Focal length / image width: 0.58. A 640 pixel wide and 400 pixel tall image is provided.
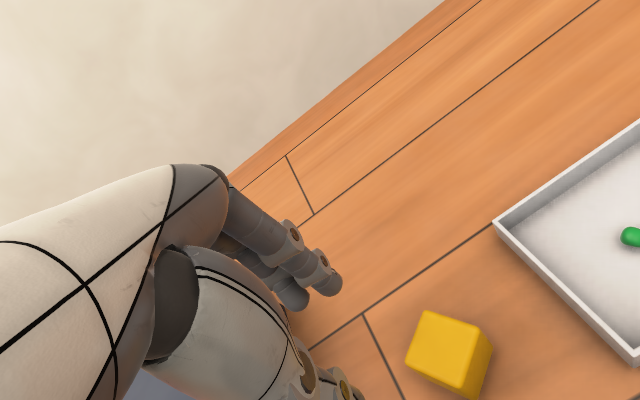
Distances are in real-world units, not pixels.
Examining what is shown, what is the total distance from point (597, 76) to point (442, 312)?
0.706ft

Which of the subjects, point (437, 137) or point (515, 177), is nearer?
point (515, 177)

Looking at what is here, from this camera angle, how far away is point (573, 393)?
0.192 m

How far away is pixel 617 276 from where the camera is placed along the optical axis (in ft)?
0.680

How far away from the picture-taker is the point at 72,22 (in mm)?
1317

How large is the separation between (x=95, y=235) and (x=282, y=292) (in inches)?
5.63

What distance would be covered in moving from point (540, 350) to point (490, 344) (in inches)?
1.00

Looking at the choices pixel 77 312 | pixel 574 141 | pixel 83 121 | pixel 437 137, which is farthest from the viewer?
pixel 83 121

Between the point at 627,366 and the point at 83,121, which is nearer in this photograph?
the point at 627,366

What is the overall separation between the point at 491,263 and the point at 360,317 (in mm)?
100

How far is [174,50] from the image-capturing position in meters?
1.467

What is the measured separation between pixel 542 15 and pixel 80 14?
1483 millimetres

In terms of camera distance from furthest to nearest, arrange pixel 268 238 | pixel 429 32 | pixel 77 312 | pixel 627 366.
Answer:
pixel 429 32
pixel 627 366
pixel 268 238
pixel 77 312

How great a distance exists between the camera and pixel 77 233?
69mm

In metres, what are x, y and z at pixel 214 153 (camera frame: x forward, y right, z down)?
(1.775, -0.493, -0.217)

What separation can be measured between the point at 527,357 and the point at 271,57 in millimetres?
1580

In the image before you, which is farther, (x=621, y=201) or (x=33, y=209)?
(x=33, y=209)

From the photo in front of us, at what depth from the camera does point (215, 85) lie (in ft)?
5.228

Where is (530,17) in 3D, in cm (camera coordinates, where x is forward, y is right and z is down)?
(36.5, 20.2, -17.5)

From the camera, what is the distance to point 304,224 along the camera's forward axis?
1.226ft

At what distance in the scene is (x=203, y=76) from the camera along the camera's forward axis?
155.7 cm

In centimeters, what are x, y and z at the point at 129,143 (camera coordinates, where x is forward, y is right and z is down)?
(162.4, -81.5, -24.2)

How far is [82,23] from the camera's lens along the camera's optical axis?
132.7cm
